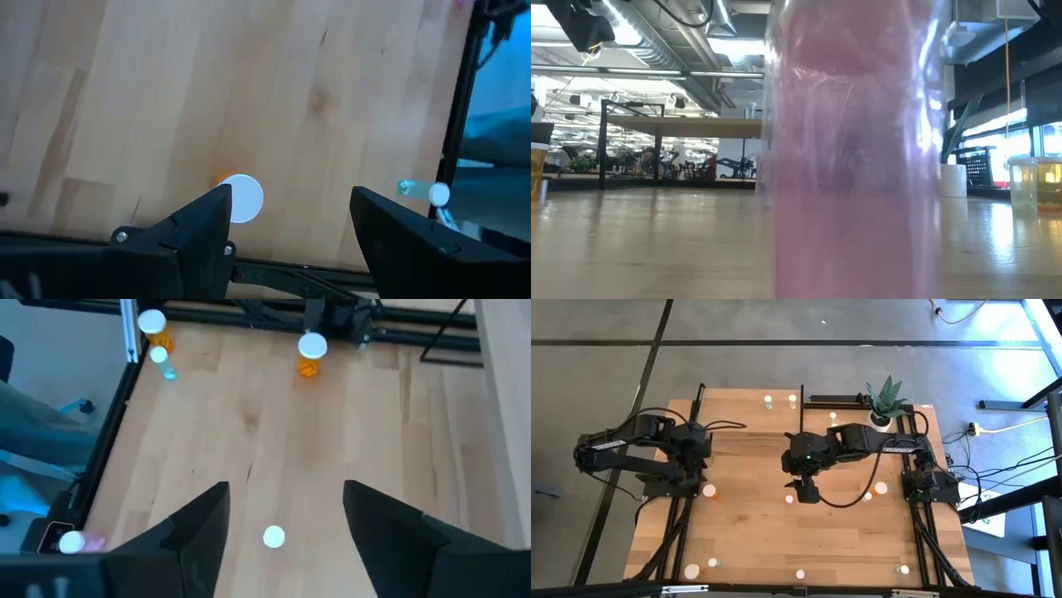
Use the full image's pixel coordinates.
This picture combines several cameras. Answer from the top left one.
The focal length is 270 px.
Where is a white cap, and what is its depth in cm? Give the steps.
Pixel: (241, 198)
Edges: (234, 173), (252, 219)
Size in the image = sqrt((252 - 234)^2 + (219 - 173)^2) = 49 px
Real size ≈ 4.7 cm
Distance from the camera = focal length * real size / size in the image = 270 * 4.7 / 49 = 25.9 cm
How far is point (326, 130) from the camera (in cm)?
34.7
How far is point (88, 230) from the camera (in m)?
0.273
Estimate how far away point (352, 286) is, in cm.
35.0
